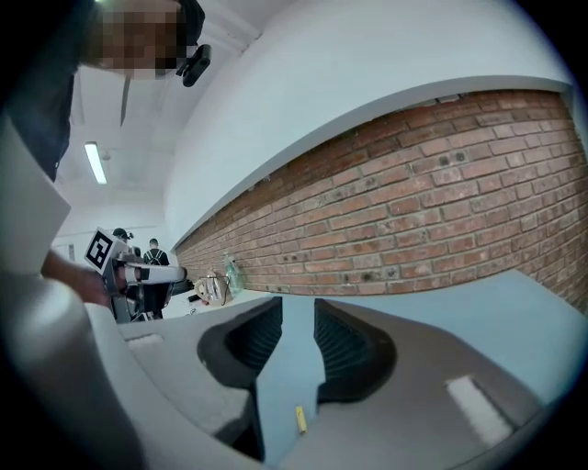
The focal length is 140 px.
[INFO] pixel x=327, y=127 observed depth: 41 cm
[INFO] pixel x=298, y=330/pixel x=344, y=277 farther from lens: Pixel x=344, y=277
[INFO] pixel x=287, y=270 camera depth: 73 cm
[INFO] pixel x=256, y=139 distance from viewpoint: 58 cm
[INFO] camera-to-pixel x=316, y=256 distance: 62 cm
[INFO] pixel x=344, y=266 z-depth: 55 cm
